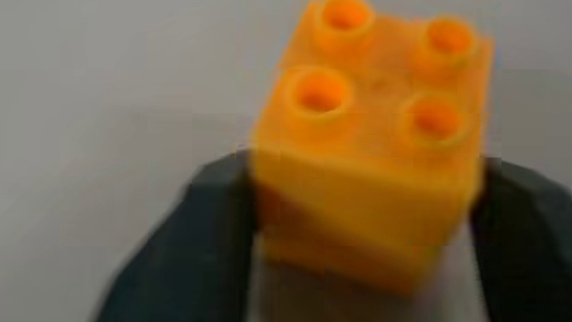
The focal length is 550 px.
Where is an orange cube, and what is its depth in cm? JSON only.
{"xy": [366, 138], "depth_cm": 8.3}
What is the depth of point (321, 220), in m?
0.091
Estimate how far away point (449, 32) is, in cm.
9.1
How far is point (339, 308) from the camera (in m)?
0.094
